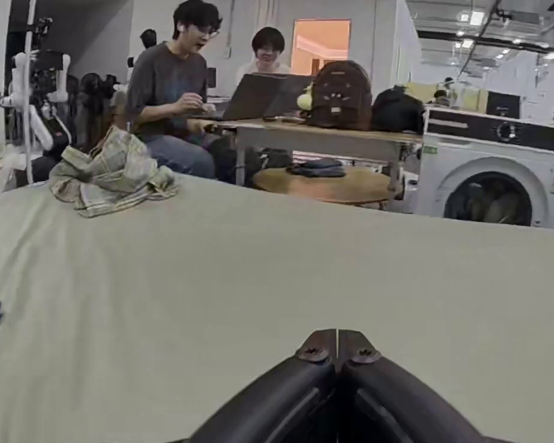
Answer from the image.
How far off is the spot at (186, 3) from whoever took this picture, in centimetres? Looking through the camera, the spot at (186, 3) is about 141.8 centimetres away.
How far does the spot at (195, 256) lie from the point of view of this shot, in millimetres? The spot at (195, 256) is at a depth of 564 millimetres.
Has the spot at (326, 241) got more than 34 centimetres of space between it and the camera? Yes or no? Yes
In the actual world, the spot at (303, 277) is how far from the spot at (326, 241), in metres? A string stretched from the spot at (303, 277) to the spot at (326, 241) would measure 0.158 metres.
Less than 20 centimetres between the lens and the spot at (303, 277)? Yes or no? No
